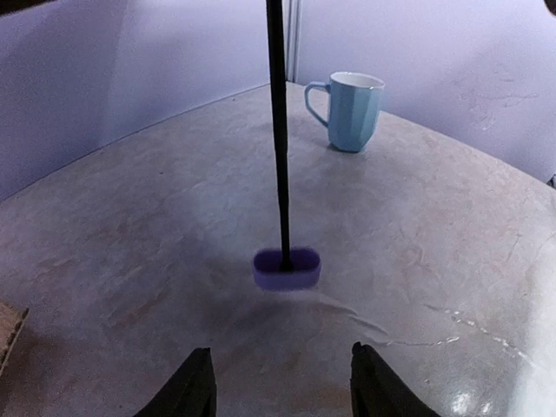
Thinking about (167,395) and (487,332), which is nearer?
(167,395)

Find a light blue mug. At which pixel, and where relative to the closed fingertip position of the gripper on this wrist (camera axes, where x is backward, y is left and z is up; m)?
(352, 108), offset (-0.317, -0.103, 0.194)

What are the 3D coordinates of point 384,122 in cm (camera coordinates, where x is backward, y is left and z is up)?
(-58.4, -21.4, 17.5)

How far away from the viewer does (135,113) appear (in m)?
0.52

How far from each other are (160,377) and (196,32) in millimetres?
599

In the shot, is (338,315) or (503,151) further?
(503,151)

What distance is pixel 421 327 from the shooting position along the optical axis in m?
0.24

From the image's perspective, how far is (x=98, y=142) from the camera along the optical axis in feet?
1.57

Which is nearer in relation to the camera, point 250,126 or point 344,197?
point 344,197

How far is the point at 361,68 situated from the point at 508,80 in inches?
14.00

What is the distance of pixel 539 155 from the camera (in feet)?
1.64

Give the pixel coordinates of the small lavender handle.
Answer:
(287, 270)

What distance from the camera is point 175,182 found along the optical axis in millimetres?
388

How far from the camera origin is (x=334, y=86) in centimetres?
41.2

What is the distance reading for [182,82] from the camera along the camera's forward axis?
22.43 inches

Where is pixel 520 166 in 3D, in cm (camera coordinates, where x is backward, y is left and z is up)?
(-54.2, -54.9, 9.7)

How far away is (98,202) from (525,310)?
0.52m

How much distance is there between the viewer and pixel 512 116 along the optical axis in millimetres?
508

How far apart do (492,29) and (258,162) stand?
55.6cm

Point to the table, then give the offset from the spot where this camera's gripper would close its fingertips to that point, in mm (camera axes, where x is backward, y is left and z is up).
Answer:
(452,244), offset (-225, -201, 9)
